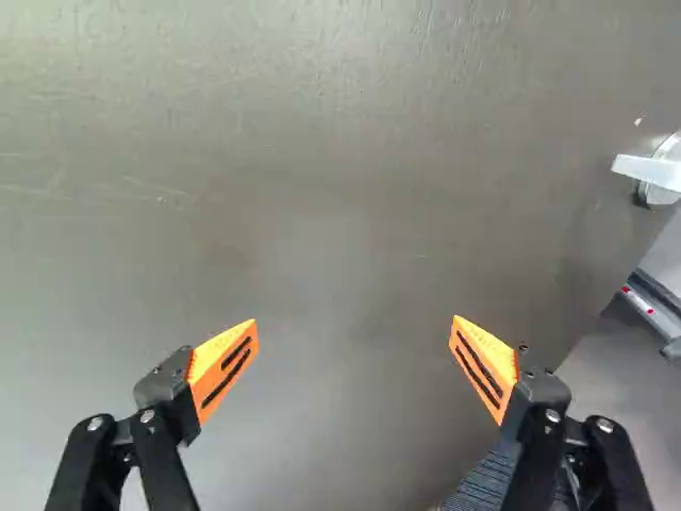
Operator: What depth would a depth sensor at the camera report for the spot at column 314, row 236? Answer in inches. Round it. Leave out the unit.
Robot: 8
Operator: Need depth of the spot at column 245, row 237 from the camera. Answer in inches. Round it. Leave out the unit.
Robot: 8
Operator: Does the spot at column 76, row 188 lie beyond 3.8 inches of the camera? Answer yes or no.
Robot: yes
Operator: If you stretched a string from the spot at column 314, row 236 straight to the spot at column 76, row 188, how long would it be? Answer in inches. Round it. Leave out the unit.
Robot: 6
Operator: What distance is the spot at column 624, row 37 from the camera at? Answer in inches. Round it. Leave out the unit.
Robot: 7
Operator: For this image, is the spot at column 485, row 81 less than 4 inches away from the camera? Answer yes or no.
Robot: no
